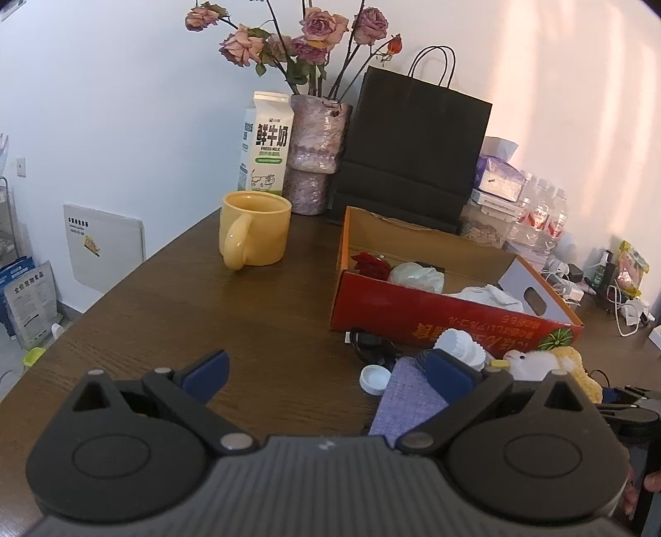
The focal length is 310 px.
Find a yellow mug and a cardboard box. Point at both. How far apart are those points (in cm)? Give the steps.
Yellow mug: pixel (253, 219), depth ≈ 36.8 cm
Cardboard box: pixel (403, 314), depth ≈ 30.1 cm
Offset in the image plane ≈ 19.9 cm
Depth offset = 36.8 - 30.1 = 6.7 cm
Straight-line distance = √(offset in the image plane² + depth offset²) = √(19.9² + 6.7²) = 21.0 cm
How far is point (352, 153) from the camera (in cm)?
56.1
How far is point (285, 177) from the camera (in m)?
0.616
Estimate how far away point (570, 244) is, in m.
0.612
